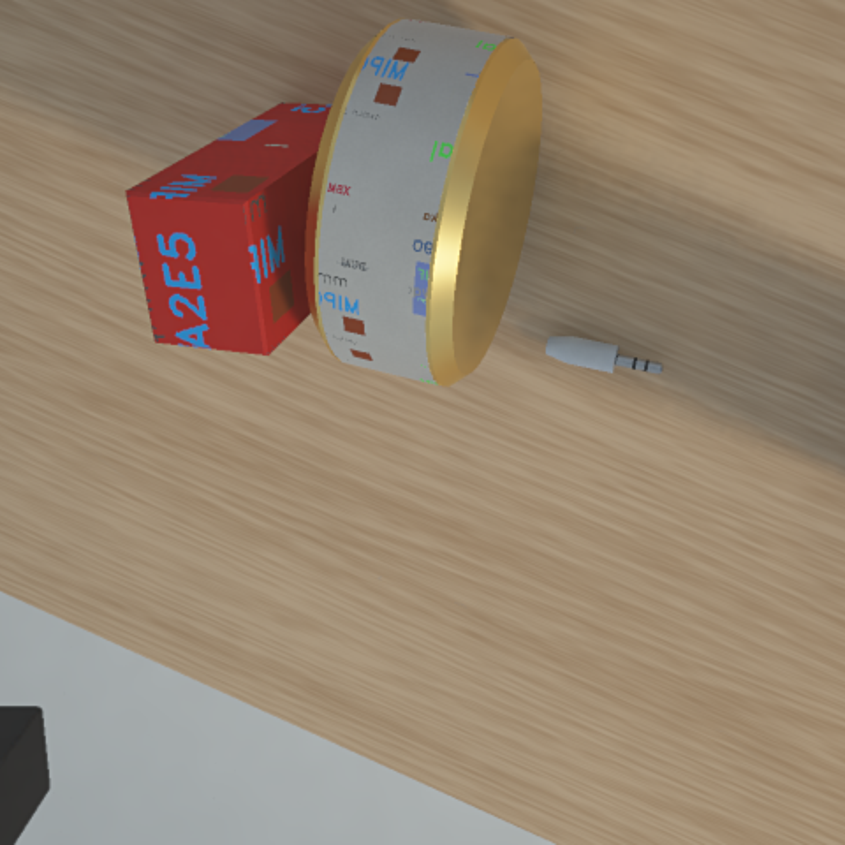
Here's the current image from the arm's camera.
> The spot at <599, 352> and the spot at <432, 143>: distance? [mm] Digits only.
107
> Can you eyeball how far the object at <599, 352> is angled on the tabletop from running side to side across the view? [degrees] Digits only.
4
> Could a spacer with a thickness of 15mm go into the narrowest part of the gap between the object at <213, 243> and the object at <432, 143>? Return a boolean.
False
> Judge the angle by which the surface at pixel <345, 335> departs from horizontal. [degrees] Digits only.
28
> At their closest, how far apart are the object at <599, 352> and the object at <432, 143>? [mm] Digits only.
24
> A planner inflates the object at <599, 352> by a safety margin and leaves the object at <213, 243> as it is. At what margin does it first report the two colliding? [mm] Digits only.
57
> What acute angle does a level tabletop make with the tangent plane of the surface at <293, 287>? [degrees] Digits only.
90
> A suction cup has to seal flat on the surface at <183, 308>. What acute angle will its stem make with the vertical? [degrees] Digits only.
0
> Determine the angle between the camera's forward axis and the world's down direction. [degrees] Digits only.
36
